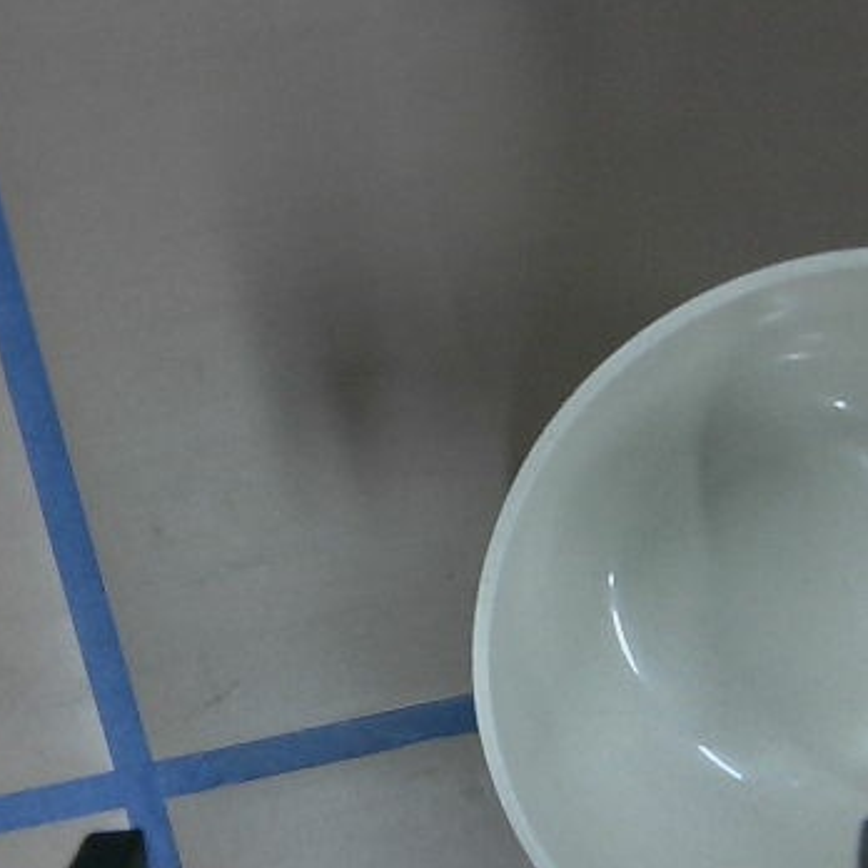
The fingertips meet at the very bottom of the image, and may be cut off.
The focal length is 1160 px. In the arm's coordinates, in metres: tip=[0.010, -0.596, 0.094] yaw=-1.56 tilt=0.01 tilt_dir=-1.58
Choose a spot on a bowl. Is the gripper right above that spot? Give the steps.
Bowl: at (844, 549)
Spot straight below the gripper: (459, 651)
Error right in the picture ≈ 0.083 m
Error up in the picture ≈ 0.021 m
Picture right, in the arm's axes = (cos(yaw), sin(yaw)) = (cos(-1.56), sin(-1.56)) = (0.011, -1.000)
Picture up, in the arm's axes = (-sin(yaw), cos(yaw)) = (1.000, 0.011)
Move = error right × picture right + error up × picture up = 0.083 × (0.011, -1.000) + 0.021 × (1.000, 0.011) = (0.022, -0.083) m
Goal = tip + move = (0.010, -0.596) + (0.022, -0.083) = (0.032, -0.679) m
Length of the move = √(0.022² + (-0.083)²) = 0.086 m
Lined up (within 0.02 m)? 0.086 ≥ 0.02, so no
